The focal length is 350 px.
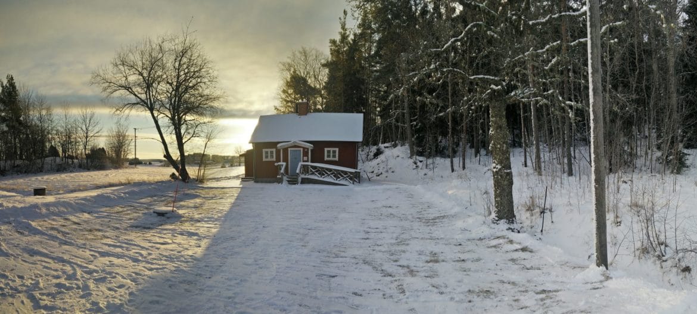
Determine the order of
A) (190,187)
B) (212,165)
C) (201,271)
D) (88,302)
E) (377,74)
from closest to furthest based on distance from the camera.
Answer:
(88,302) < (201,271) < (190,187) < (377,74) < (212,165)

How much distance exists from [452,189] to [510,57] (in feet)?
26.1

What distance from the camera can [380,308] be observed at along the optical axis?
463 centimetres

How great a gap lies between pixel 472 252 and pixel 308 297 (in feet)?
12.0

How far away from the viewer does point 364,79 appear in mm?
37188

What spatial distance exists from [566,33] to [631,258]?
513 inches

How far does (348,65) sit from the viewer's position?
37.0 m

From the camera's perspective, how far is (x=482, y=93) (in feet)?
29.9

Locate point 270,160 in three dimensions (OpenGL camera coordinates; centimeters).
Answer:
(-591, -27, -2681)

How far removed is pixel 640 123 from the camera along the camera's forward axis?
20641 mm

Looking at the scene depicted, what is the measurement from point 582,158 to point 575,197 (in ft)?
46.4

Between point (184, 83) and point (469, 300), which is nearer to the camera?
point (469, 300)

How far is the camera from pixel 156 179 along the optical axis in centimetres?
2884

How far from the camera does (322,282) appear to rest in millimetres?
5535

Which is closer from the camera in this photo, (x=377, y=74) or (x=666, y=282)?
(x=666, y=282)

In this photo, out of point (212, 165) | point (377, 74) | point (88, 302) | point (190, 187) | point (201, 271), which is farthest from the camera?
point (212, 165)

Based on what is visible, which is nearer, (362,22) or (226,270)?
(226,270)

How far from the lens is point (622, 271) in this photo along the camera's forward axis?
206 inches

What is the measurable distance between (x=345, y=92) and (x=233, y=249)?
31.3m

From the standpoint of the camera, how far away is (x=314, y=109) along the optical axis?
1638 inches

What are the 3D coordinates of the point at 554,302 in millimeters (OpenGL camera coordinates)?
(2591, -1838, -4441)

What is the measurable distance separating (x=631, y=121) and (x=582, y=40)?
16.4m

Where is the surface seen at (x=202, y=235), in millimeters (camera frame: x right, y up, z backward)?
(-3650, -1963, -8805)
